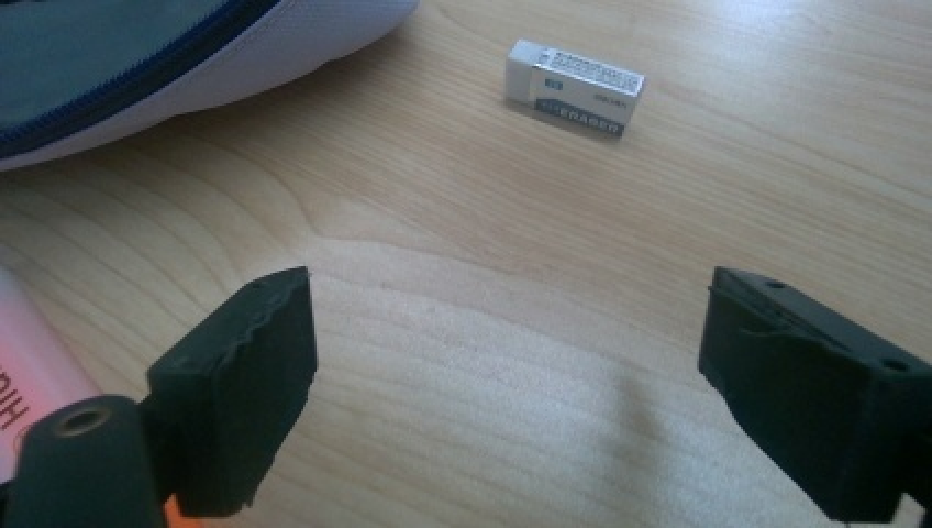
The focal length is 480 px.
Operator: What's the actual width across the white eraser at x=574, y=89?
Robot: 2.0 centimetres
Operator: which one is more distant the white eraser at x=574, y=89 or the pencil case at x=198, y=67
Robot: the white eraser
Operator: distance from camera to the orange highlighter at x=38, y=353?
Robot: 11.4 centimetres
Operator: How long is the white eraser at x=574, y=89 in actual size?
Robot: 4.3 centimetres
